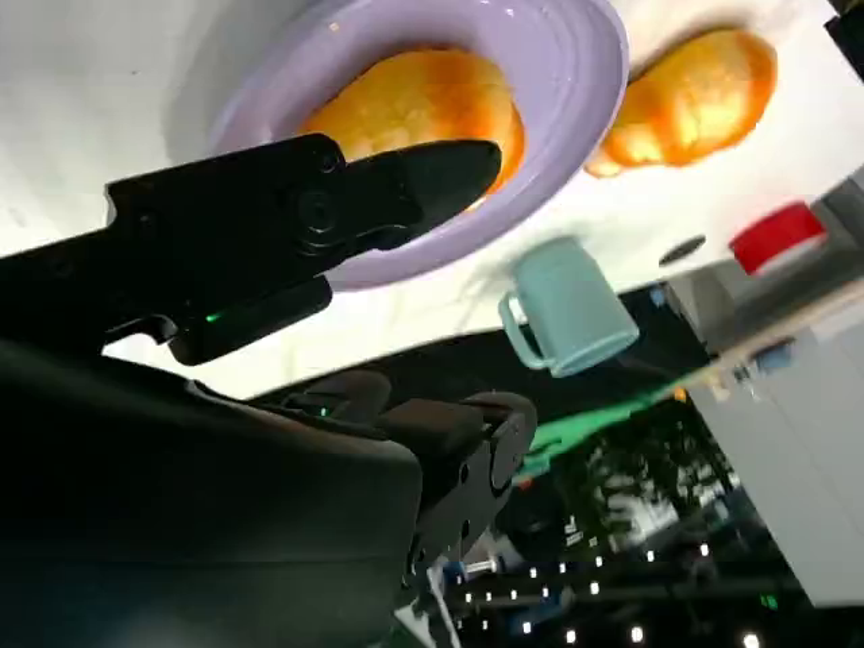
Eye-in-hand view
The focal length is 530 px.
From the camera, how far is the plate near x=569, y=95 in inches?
10.0 inches

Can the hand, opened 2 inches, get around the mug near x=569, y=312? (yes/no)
no

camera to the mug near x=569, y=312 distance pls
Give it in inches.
16.1 inches

